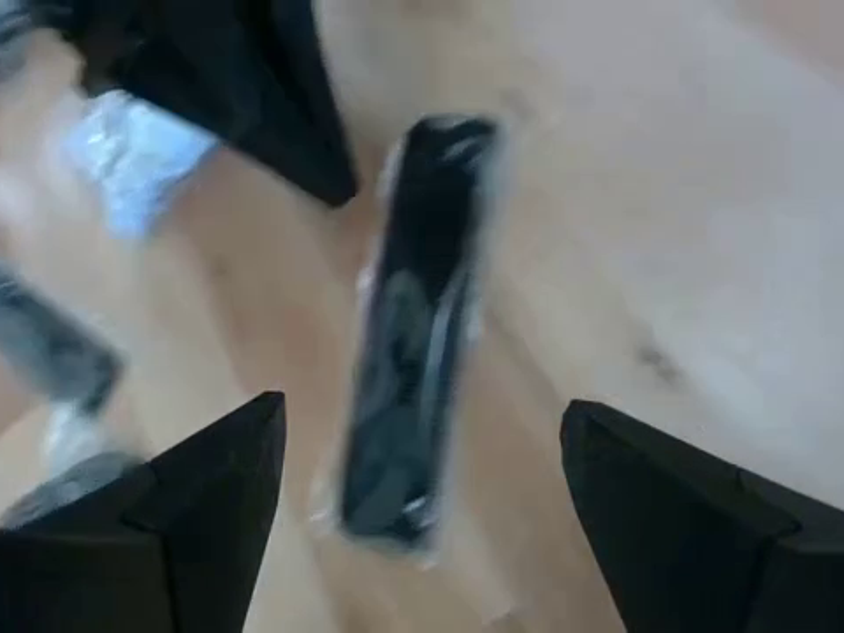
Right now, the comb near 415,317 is 0.06 m from the gripper tips.
